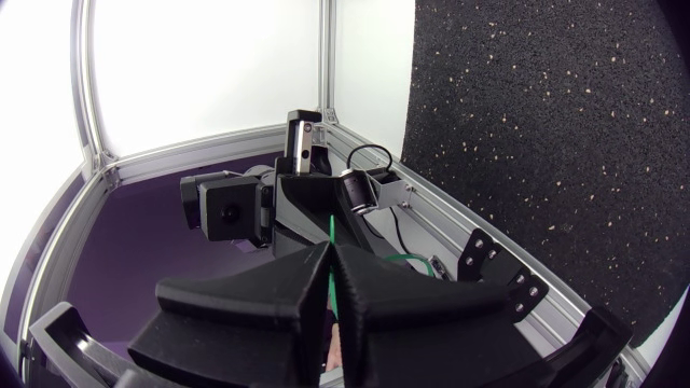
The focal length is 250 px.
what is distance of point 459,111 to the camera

0.339 m

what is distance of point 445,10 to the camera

0.293 m

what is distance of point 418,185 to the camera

0.435 m

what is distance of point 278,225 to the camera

0.178 m

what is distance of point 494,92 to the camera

0.273 m

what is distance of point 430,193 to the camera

0.411 m

